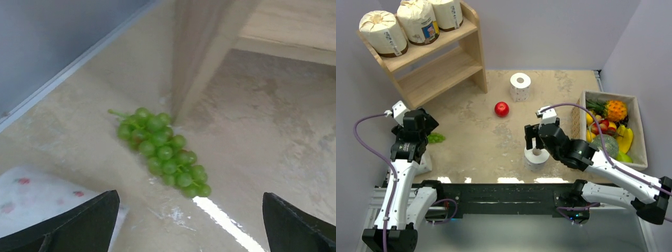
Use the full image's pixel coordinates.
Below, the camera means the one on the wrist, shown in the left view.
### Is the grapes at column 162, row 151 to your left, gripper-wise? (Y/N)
Y.

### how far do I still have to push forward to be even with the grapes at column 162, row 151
About 5.0in.

